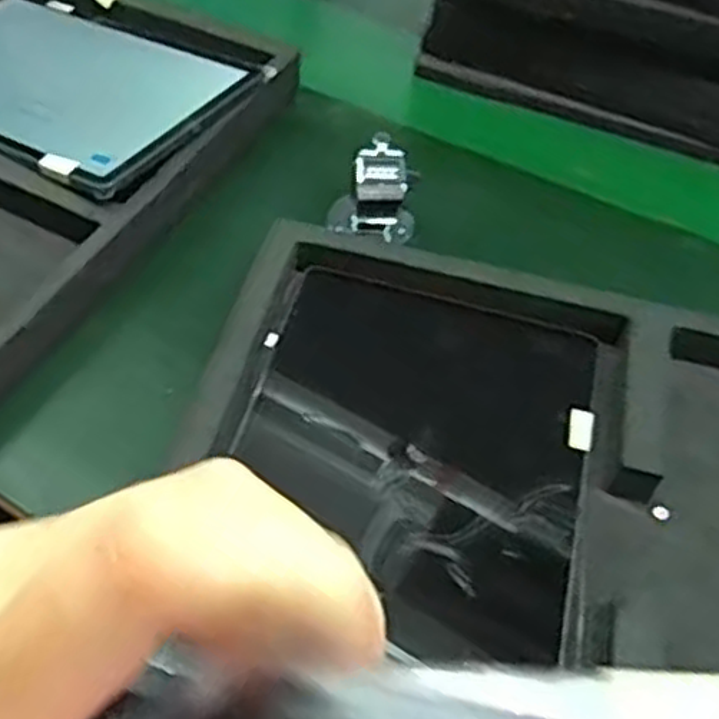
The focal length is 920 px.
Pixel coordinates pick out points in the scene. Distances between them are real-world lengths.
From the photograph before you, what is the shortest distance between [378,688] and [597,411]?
0.41 m

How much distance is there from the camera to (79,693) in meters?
0.10

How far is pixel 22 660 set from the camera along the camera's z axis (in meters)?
0.10

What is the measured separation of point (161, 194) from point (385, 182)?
0.14 metres

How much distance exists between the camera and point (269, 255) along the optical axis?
0.53 meters

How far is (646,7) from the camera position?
69.6 centimetres

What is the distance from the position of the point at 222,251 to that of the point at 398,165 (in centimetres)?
12.5

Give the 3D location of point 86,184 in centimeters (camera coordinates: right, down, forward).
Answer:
(-16.5, -10.6, 52.9)

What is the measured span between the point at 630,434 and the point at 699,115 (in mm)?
329

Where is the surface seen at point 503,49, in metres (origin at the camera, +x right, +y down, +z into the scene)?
(0.104, -0.238, 0.730)

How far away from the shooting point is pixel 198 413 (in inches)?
17.49

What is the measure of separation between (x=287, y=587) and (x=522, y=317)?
1.436 feet

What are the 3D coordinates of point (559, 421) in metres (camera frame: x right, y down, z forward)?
(0.097, 0.031, 0.493)

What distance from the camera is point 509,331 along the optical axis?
1.728 ft

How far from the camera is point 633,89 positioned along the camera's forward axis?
720 millimetres

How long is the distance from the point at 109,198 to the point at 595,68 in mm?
394

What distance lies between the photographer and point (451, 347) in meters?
0.52

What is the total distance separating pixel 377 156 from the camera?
0.57 m
